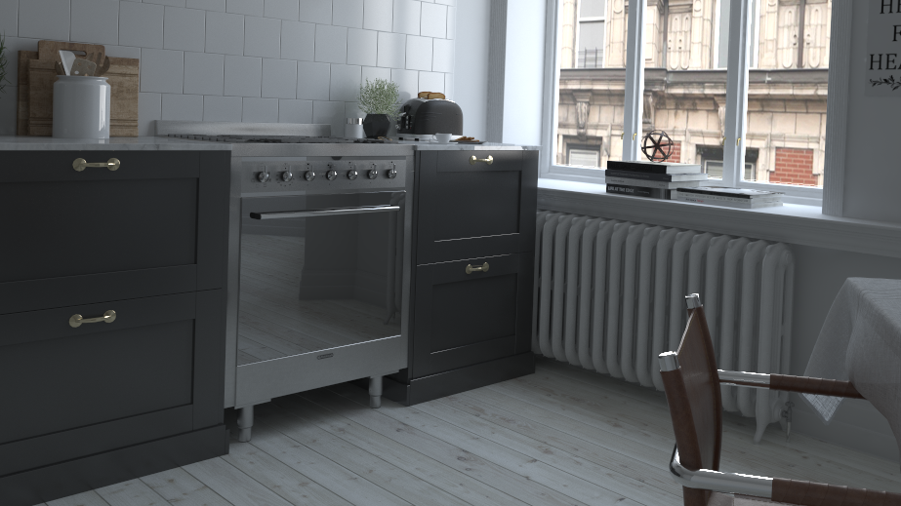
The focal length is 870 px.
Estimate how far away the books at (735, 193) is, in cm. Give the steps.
Edge pixels: (677, 189), (781, 197)
Real span ≈ 43.1 cm
Span in pixels = √((781 - 677)² + (197 - 189)²) = 104 px
Depth = focal length · real span / span in pixels = 870 · 43.1 / 104 = 360.5 cm
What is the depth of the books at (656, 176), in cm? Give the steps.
Edge pixels: (605, 176), (707, 176)
Real span ≈ 44.9 cm
Span in pixels = 707 - 605 = 102 px
Depth = focal length · real span / span in pixels = 870 · 44.9 / 102 = 383.0 cm
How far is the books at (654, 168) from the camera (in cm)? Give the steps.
Edge pixels: (607, 165), (700, 169)
Real span ≈ 41.5 cm
Span in pixels = √((700 - 607)² + (169 - 165)²) = 93 px
Depth = focal length · real span / span in pixels = 870 · 41.5 / 93 = 388.2 cm
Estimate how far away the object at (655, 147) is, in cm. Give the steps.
Edge pixels: (640, 145), (674, 145)
Real span ≈ 14.9 cm
Span in pixels = 674 - 640 = 34 px
Depth = focal length · real span / span in pixels = 870 · 14.9 / 34 = 381.3 cm
